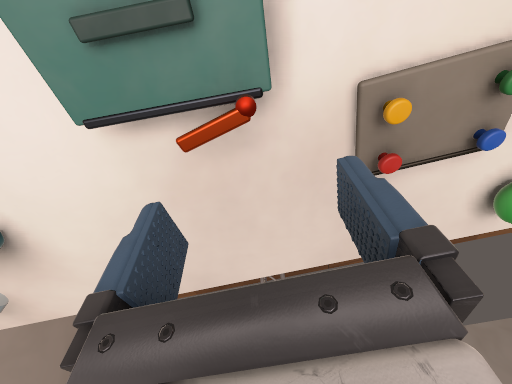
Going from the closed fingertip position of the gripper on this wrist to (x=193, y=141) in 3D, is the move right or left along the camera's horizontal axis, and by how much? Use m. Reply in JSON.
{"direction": "left", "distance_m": 0.062}

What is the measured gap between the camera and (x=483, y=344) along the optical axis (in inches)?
112.14

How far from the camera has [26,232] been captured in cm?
41.7

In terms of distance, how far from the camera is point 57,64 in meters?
0.214

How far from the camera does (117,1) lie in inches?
7.42

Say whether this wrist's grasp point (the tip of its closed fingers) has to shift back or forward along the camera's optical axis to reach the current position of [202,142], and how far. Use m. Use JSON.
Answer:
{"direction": "forward", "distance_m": 0.102}

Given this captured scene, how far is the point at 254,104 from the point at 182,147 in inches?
3.34

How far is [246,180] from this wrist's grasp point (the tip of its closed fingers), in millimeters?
250

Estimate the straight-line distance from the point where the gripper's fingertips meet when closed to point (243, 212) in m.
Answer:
0.295

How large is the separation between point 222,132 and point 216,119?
1.4 cm

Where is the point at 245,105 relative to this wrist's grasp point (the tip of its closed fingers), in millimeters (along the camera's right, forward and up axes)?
(-8, 80, 88)

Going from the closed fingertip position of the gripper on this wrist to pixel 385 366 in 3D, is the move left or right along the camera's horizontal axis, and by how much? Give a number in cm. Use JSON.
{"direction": "right", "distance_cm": 2.7}

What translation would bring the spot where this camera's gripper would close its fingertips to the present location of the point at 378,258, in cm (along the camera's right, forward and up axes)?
(4.9, -4.2, -1.8)

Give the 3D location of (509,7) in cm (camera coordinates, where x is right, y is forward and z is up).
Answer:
(28.4, 25.6, 20.7)

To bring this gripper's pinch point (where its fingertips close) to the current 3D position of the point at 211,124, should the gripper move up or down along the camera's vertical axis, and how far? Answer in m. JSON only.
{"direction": "up", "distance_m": 0.073}

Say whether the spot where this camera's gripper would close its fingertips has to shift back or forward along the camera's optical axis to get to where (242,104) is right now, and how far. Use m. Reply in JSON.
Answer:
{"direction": "forward", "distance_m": 0.080}

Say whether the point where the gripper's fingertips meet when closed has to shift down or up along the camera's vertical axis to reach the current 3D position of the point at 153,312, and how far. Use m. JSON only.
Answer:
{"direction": "down", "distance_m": 0.027}

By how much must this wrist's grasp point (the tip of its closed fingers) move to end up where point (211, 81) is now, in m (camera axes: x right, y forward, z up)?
(-0.044, 0.102, 0.120)

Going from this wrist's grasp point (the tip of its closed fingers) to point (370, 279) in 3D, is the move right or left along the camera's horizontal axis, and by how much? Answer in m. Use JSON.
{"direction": "right", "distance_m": 0.031}

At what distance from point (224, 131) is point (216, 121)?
0.012 metres
